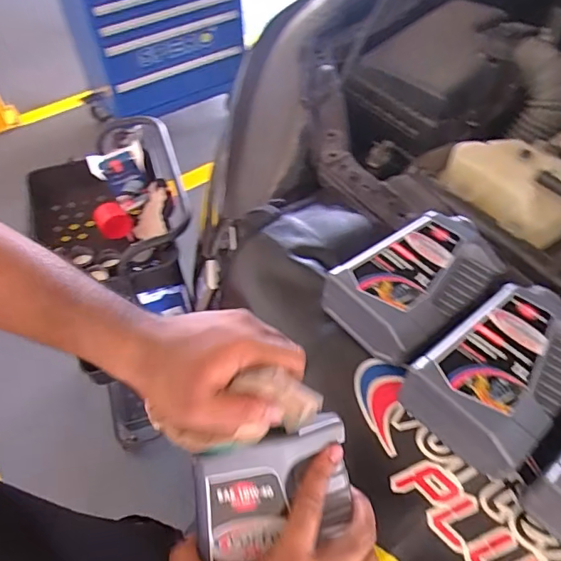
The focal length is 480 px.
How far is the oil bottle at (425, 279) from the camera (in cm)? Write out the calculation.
Endpoints: (352, 337), (471, 222)
Actual span: about 19.1 cm
Span in pixels = sqrt((471 - 352)^2 + (337 - 222)^2) = 165 px
Depth = focal length * actual span / span in pixels = 480 * 19.1 / 165 = 55.6 cm
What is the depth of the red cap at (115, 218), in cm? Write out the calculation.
Endpoints: (93, 220), (133, 220)
Actual span: about 8.7 cm
Span in pixels = 133 - 93 = 40 px
Depth = focal length * actual span / span in pixels = 480 * 8.7 / 40 = 104.4 cm
